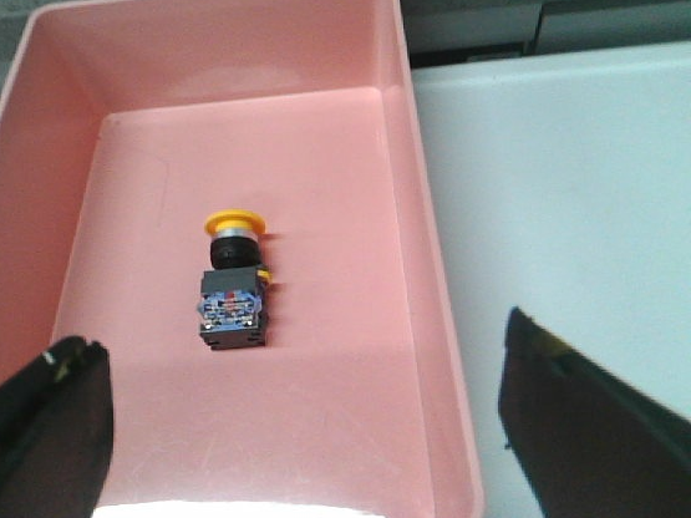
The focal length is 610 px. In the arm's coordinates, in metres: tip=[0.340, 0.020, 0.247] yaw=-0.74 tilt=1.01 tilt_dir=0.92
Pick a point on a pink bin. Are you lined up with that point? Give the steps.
Pink bin: pixel (158, 110)
Spot straight below the gripper: below the picture
Gap right in the picture ≈ -0.137 m
Gap up in the picture ≈ 0.303 m
Picture right, in the arm's axes = (cos(yaw), sin(yaw)) = (cos(-0.74), sin(-0.74)) = (0.738, -0.674)
Picture up, in the arm's axes = (-sin(yaw), cos(yaw)) = (0.674, 0.738)
Move = gap right × picture right + gap up × picture up = -0.137 × (0.738, -0.674) + 0.303 × (0.674, 0.738) = (0.103, 0.316) m
Target = tip + move = (0.340, 0.020) + (0.103, 0.316) = (0.443, 0.336) m
Length of the move = √(0.103² + 0.316²) = 0.332 m
Lined up (within 0.02 m)? 0.332 ≥ 0.02, so no
